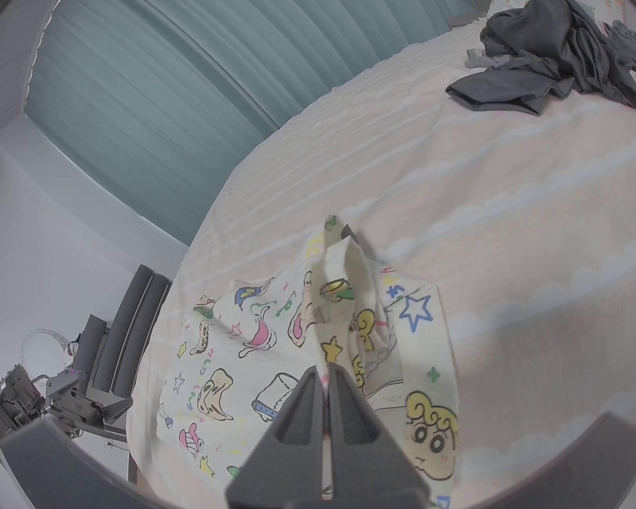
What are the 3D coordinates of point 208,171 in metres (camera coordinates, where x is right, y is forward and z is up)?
(-0.883, 1.471, 0.676)

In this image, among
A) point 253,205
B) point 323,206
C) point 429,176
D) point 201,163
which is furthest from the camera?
point 201,163

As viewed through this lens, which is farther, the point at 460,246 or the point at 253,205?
the point at 253,205

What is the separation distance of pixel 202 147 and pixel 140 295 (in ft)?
4.636

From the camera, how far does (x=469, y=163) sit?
157 millimetres

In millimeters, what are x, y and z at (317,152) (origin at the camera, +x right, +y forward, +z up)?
(-2, 415, 219)

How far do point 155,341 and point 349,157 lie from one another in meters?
0.679

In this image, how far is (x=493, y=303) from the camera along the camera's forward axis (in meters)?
0.096

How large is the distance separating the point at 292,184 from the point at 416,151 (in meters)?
0.246

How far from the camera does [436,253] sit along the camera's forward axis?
139mm

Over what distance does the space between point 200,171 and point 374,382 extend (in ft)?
6.071

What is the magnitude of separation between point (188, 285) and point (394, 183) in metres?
0.541

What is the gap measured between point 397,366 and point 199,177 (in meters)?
1.888

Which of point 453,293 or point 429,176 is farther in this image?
point 429,176

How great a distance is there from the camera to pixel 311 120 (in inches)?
25.87

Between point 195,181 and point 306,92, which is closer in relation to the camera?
point 306,92

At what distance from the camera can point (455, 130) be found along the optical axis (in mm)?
190

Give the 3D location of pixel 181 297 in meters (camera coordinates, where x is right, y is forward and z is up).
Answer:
(-0.371, 0.486, -0.114)

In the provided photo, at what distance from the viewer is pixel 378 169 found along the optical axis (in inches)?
9.56

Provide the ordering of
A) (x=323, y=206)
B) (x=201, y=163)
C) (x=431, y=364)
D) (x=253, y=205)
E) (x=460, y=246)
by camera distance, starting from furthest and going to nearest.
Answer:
(x=201, y=163) → (x=253, y=205) → (x=323, y=206) → (x=460, y=246) → (x=431, y=364)

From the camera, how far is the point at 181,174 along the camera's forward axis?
1.473m

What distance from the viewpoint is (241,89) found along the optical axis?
103.1cm

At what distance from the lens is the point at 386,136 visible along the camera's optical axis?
277 mm
